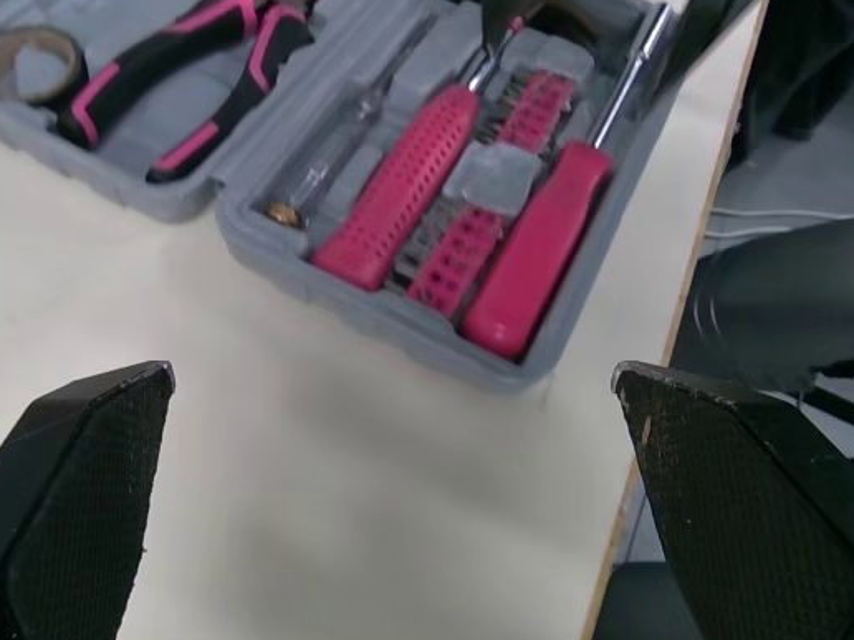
Which way must the tape roll move to reach the long pink handle, left or right?
Answer:
right
is the long pink handle too wide for a gripper opening of 1 cm?
Answer:
yes
To be placed on the long pink handle, does the tape roll have to go down or up in the frame?
Answer:
down
